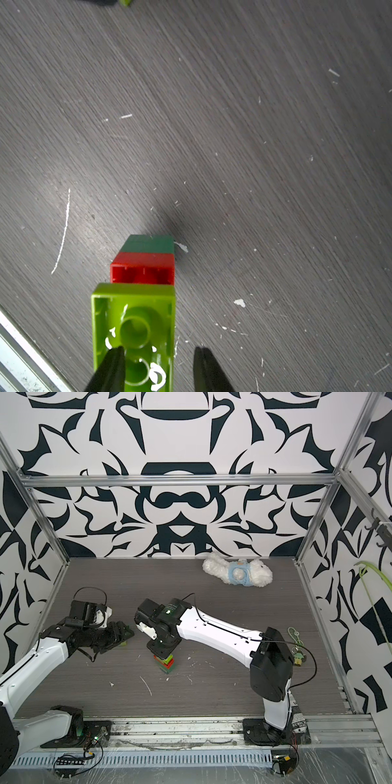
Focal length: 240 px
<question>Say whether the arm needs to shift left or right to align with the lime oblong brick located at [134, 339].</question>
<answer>Pretty sure it's left.</answer>
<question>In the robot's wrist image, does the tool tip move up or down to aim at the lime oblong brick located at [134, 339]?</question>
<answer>Shift up, then it points at the lime oblong brick located at [134, 339].</answer>
